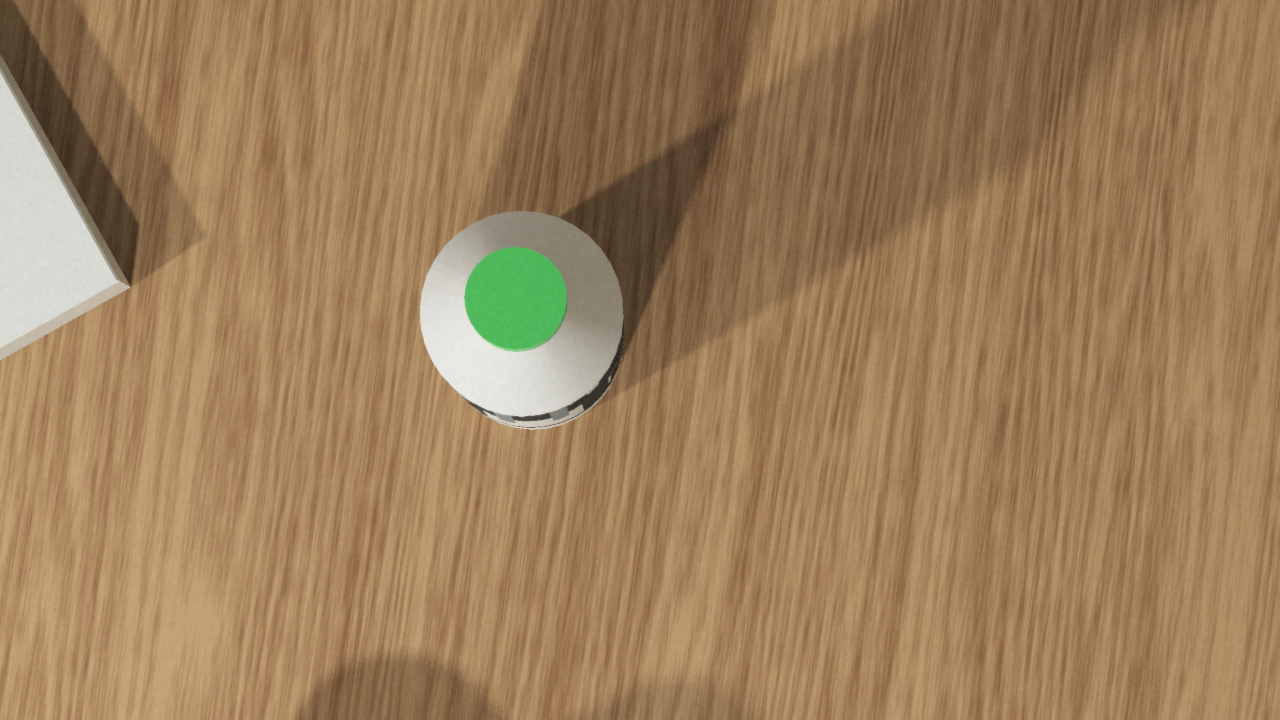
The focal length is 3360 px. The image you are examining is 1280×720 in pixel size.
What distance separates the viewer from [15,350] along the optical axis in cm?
116.1

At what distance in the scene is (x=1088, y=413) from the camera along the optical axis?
3.820 feet

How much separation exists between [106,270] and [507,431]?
148 millimetres

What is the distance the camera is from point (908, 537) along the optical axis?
1.162 metres

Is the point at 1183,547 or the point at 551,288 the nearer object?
the point at 551,288

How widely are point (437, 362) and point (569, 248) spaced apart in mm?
55

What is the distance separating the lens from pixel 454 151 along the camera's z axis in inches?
46.03

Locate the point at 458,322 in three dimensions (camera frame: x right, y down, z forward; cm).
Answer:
(-5.5, -1.1, 101.3)

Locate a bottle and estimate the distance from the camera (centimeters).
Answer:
(524, 319), 98.2 centimeters

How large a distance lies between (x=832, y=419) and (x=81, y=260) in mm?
263

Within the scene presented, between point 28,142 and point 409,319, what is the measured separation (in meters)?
0.143

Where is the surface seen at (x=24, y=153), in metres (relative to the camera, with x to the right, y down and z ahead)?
(-0.209, -0.070, 1.141)

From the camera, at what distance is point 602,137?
117.0cm

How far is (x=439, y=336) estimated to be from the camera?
102.7cm

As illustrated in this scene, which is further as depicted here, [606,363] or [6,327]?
[6,327]

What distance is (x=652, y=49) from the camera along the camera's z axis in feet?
3.843

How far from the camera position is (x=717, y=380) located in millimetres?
1165
